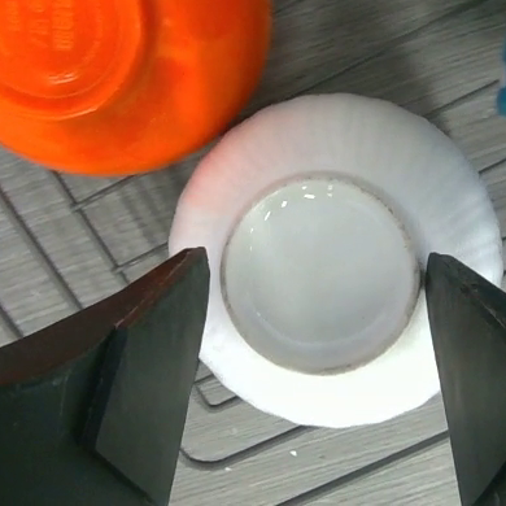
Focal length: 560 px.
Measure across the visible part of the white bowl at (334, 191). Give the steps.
Real size ≈ 9.4 cm
Edge pixels: (248, 401), (411, 114)
Size in pixels = √((411 − 248)² + (401 − 114)²) = 330 px
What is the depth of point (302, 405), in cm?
15.8
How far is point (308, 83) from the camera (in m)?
0.23
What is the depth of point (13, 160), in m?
0.23
